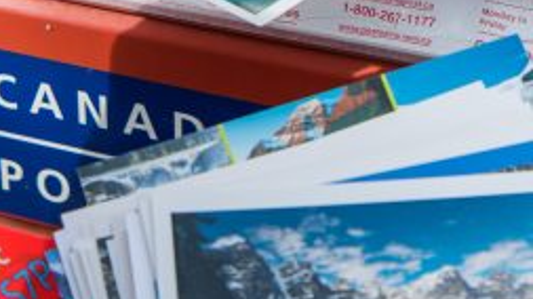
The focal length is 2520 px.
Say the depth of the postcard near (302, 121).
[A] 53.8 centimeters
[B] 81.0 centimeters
B
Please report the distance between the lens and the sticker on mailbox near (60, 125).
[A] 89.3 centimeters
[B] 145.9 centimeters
A
